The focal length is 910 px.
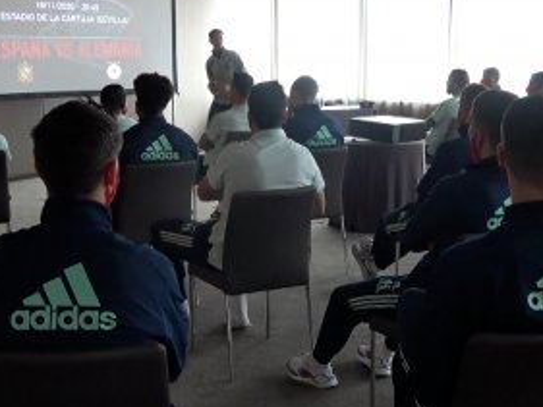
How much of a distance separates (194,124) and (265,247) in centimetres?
945

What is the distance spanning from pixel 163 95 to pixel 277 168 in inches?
40.3

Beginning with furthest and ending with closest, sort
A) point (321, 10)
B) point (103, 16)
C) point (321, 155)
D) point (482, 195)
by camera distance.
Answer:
point (321, 10)
point (103, 16)
point (321, 155)
point (482, 195)

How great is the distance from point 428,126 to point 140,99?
3052mm

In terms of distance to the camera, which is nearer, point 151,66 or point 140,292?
point 140,292

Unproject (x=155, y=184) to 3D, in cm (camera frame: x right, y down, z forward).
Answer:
(-56, -9, 443)

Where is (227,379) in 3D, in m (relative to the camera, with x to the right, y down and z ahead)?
(-0.18, 0.74, 3.82)

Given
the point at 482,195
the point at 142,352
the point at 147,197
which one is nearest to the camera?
the point at 142,352

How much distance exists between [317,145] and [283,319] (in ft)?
4.02

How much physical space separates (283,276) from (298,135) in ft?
6.19

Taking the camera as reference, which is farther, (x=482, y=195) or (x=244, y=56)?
(x=244, y=56)

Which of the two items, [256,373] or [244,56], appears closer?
[256,373]

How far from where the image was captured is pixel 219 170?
12.8 ft

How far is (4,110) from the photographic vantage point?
997 centimetres

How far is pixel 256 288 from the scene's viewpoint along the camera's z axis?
12.0ft

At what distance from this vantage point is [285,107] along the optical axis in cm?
391

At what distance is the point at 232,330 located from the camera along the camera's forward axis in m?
4.45

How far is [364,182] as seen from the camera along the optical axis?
615 cm

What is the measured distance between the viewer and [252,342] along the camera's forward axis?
429 cm

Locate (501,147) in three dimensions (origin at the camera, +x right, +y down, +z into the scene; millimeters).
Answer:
(499, -121, 1940)

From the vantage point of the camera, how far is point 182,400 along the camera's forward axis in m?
3.60

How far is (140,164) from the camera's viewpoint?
4.44m

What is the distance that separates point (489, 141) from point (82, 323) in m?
1.49
